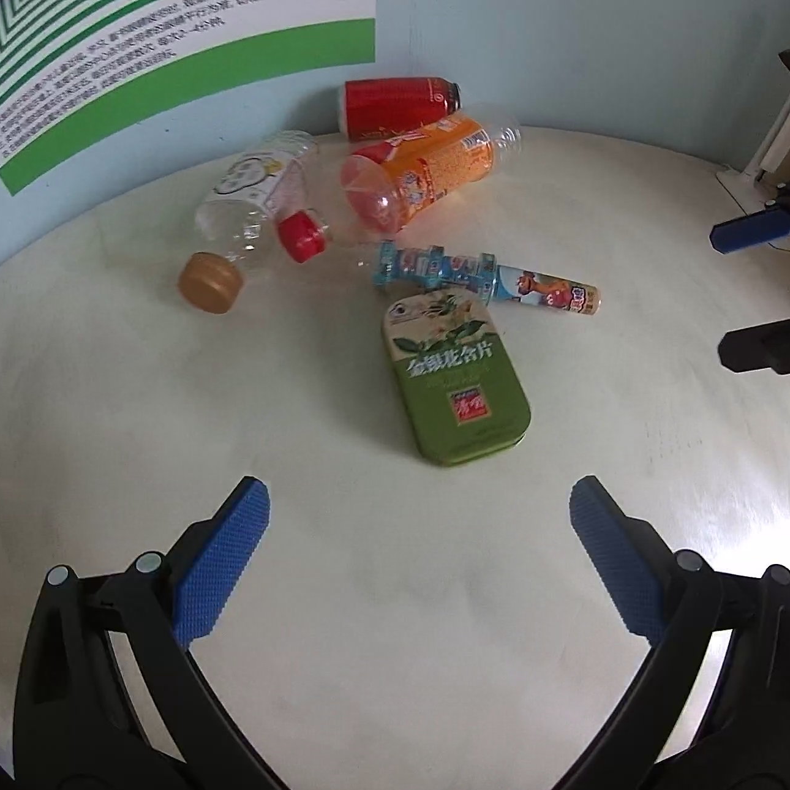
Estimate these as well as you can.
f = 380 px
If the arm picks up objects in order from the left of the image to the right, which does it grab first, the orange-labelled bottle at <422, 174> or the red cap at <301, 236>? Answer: the red cap
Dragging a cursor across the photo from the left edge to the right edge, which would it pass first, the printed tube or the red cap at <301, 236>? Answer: the red cap
